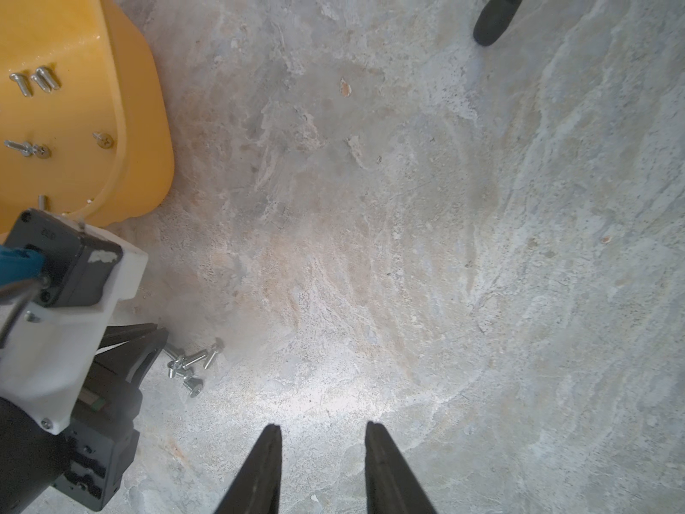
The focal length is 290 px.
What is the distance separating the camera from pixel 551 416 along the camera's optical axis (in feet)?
0.704

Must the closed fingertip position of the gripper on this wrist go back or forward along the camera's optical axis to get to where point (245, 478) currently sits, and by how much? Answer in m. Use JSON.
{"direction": "back", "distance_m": 0.027}

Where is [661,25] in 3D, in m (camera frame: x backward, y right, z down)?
(-0.200, 0.196, -0.133)

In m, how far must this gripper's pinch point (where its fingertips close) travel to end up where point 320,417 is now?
0.155

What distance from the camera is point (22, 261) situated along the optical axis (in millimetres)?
118

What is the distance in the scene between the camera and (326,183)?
224mm

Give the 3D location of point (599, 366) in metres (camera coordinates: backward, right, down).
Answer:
(-0.211, 0.179, 0.072)

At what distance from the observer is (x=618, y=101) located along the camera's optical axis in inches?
8.03

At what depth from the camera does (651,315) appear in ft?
0.678

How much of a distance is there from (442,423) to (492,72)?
0.238 m

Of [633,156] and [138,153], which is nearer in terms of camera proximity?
[138,153]

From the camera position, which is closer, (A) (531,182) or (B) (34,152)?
(A) (531,182)

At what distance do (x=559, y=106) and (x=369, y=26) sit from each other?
0.456 feet

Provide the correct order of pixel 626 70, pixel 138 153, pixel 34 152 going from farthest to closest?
pixel 34 152 > pixel 626 70 > pixel 138 153

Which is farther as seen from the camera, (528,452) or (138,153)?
(528,452)

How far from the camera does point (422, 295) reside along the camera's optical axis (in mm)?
220

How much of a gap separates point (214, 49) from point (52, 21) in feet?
0.403

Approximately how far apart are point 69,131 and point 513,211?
367mm

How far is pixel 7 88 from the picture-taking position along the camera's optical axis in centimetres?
24.5

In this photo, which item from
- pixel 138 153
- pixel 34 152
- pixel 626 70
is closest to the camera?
pixel 138 153

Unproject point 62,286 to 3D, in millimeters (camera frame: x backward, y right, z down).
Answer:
(-124, -130, 13)

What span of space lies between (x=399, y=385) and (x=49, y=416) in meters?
0.216

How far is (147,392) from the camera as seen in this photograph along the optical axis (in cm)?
24.6

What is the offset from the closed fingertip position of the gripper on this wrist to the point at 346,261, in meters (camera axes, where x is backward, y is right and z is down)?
(-0.132, 0.008, -0.051)

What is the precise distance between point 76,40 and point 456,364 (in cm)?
38.7

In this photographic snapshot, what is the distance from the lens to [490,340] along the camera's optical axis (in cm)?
21.7

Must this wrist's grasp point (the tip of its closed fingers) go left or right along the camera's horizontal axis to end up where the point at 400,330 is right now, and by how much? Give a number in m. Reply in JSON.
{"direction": "right", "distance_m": 0.049}
